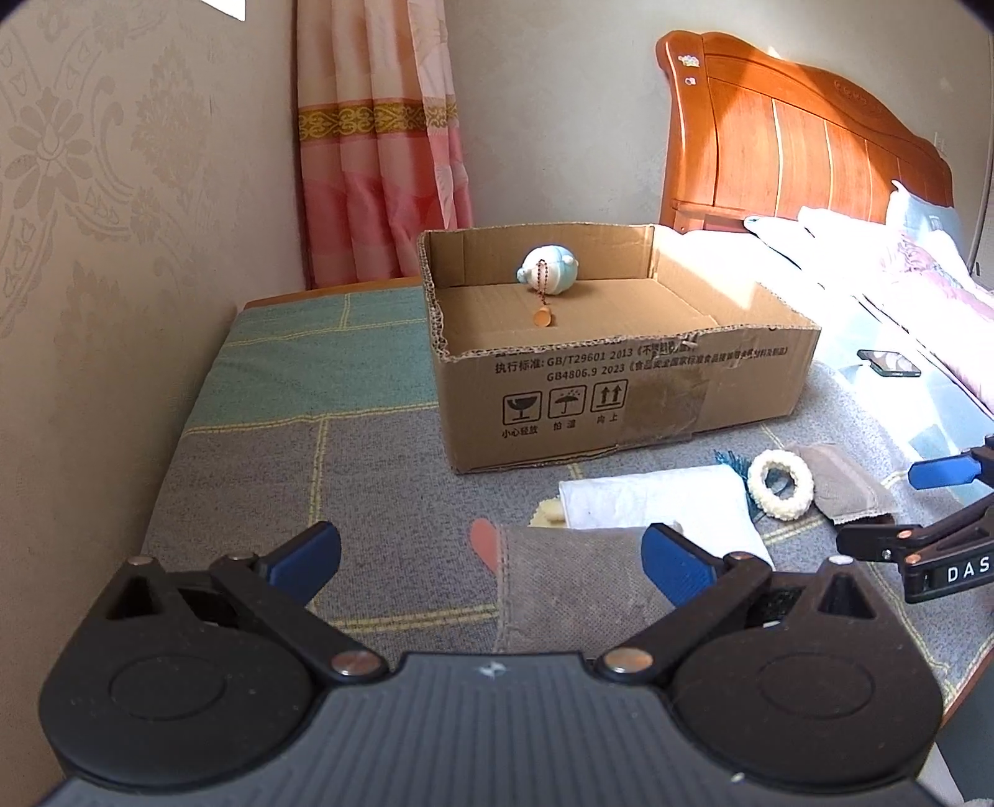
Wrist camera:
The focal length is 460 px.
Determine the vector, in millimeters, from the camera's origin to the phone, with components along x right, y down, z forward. [702, -94, 589]
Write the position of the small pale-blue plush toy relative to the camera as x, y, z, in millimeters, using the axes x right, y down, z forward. [52, -121, 394]
